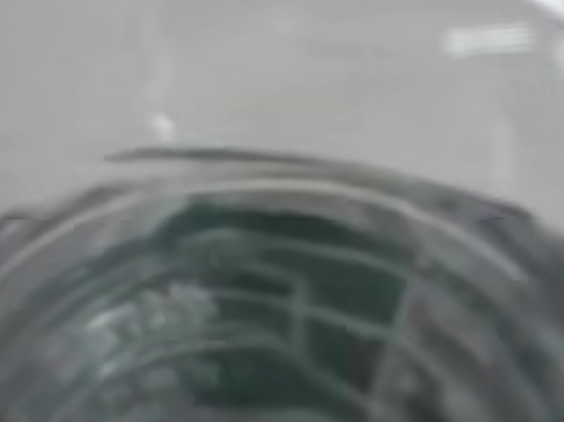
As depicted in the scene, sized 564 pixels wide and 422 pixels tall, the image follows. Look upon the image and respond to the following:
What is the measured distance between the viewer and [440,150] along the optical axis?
273 millimetres

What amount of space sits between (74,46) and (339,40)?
0.093 m

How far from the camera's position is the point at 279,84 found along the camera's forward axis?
300 millimetres

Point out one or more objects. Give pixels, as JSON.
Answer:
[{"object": "bottle", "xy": [311, 284]}]

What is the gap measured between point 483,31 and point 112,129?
0.149 meters

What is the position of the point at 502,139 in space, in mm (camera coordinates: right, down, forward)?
(65, -22, 280)

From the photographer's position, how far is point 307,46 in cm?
32.3

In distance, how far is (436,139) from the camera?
0.916 feet

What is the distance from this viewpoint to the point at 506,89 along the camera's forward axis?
306 mm

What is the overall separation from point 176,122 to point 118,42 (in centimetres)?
5.5

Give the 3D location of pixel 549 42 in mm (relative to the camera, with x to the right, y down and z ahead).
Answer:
(95, -60, 336)

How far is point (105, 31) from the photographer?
1.047 feet

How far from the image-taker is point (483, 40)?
1.096 feet

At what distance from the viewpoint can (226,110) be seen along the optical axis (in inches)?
11.21

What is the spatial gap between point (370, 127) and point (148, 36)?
0.088 m
